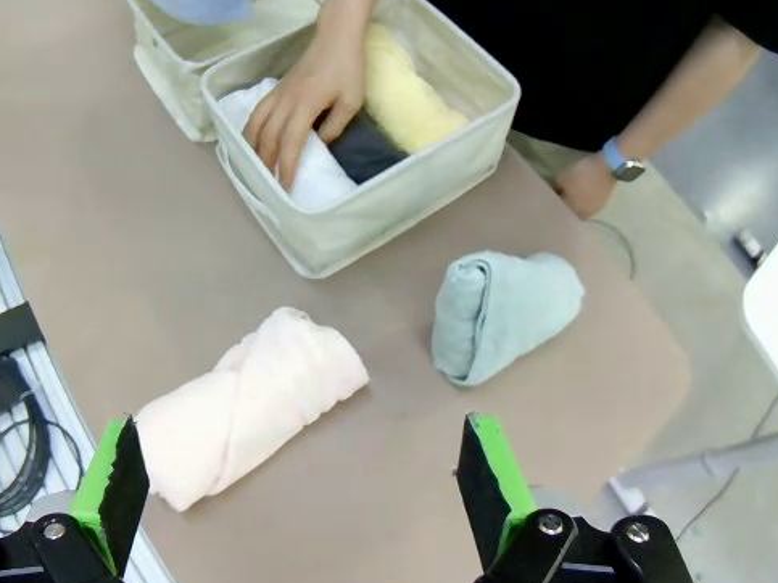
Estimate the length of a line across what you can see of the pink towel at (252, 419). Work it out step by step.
Real size ≈ 9.3 cm
Edges: (215, 367), (274, 449)
Size in the image = √((274 - 215)² + (449 - 367)²) = 101 px
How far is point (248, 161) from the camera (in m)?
0.553
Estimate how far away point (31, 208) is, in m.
0.677
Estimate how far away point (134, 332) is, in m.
0.610
